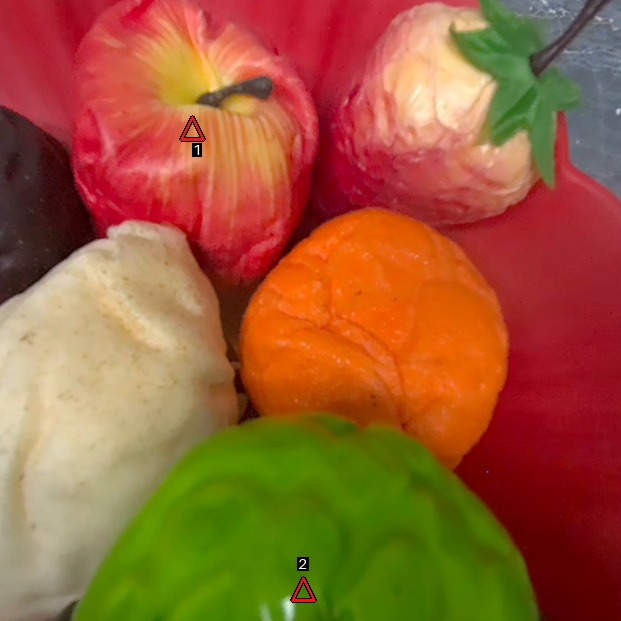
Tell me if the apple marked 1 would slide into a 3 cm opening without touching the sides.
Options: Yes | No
No
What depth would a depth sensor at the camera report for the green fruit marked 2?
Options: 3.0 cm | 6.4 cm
6.4 cm
